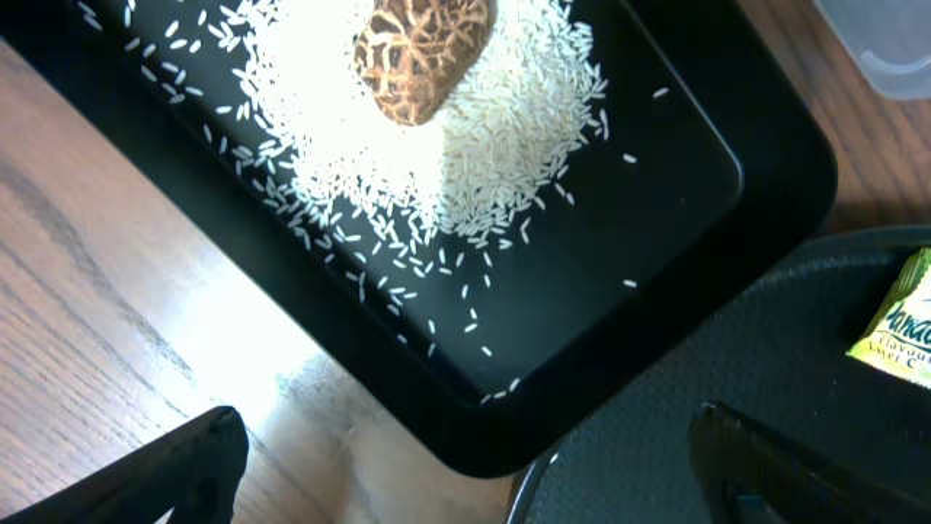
Seen from the wrist camera, if the small yellow wrapper at 893,348 were carried over to a box held by the gripper, which way would the small yellow wrapper at 893,348 move, left or right?

Left

Suppose a hand presses on the camera-view right side of the small yellow wrapper at 893,348 and shoves it sideways; will the small yellow wrapper at 893,348 go away from the gripper or toward the gripper?

Toward the gripper

